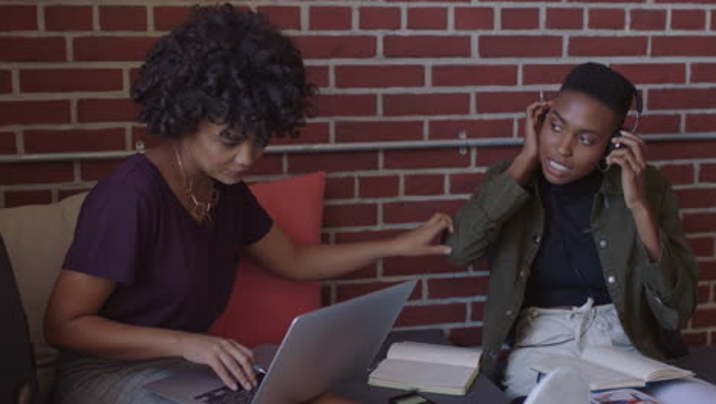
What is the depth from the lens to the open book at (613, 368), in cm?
312.9
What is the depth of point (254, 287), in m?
3.369
